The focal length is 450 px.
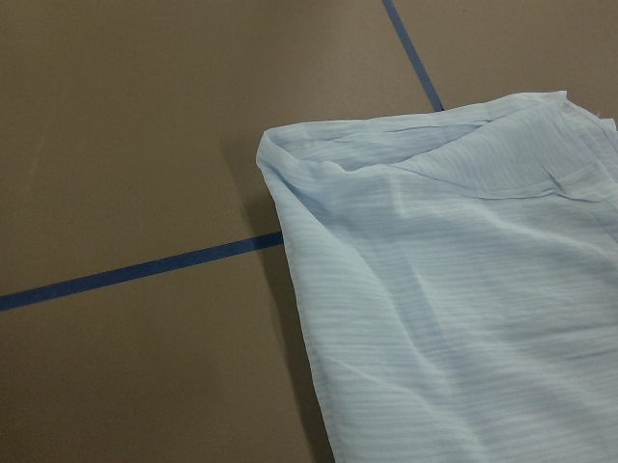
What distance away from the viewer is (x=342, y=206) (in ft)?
1.089

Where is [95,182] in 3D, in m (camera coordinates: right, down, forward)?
(-0.158, -0.038, 0.330)

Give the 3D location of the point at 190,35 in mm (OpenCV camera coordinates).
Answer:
(-104, -174, 393)

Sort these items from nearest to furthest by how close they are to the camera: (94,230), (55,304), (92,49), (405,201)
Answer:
(55,304), (94,230), (405,201), (92,49)

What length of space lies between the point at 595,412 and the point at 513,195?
166mm

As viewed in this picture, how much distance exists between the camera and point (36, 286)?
297mm

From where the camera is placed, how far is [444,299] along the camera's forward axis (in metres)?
0.320

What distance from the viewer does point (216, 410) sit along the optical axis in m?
0.280

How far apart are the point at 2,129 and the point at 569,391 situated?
17.82 inches

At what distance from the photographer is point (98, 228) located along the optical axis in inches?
12.51

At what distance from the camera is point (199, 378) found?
286mm

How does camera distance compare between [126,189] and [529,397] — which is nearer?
[529,397]

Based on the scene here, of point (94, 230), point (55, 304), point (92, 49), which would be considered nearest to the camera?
point (55, 304)

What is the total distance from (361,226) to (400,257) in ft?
0.118

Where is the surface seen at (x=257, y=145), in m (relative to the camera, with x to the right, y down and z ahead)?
(-0.042, -0.071, 0.359)

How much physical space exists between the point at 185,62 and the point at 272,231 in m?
0.171

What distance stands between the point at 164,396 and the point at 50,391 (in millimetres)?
69

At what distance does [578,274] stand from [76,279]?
362 millimetres

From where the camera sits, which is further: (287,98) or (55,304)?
(287,98)

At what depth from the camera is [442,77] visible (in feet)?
1.338

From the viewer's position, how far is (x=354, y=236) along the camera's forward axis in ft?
1.073

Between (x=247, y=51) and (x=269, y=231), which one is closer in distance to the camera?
(x=269, y=231)

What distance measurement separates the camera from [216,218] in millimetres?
330
